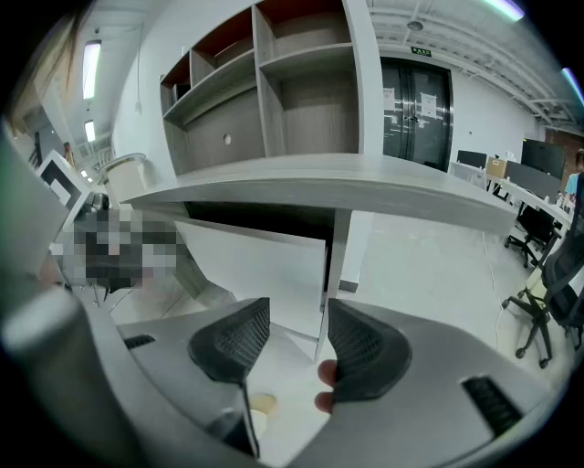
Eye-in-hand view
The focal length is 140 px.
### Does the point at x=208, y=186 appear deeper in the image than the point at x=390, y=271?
No.

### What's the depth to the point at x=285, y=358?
Roughly 47.3 centimeters.

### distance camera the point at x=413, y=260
Roughly 84.6 centimeters.

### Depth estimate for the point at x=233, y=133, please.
Roughly 48.8 centimeters.

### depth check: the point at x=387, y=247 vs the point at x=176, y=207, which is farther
The point at x=387, y=247.

